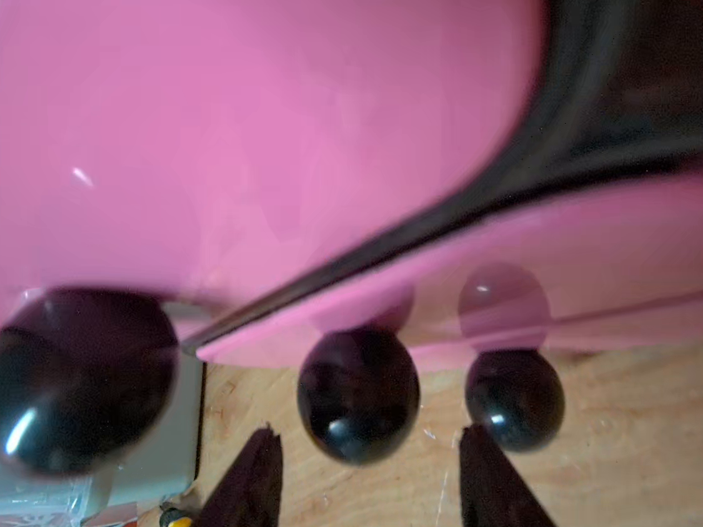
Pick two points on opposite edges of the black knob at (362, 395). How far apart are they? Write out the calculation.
Actual span: about 2.8 cm
Edges: (298, 406), (419, 387)
Span in pixels = sqrt((419 - 298)^2 + (406 - 387)^2) = 122 px
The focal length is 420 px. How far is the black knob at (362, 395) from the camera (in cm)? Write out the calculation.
Depth = focal length * actual span / span in pixels = 420 * 2.8 / 122 = 9.6 cm
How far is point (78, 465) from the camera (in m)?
0.067
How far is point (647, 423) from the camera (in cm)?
13.2
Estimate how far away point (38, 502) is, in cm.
40.4
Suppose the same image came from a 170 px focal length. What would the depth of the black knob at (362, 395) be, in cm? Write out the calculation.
Depth = focal length * actual span / span in pixels = 170 * 2.8 / 122 = 3.9 cm
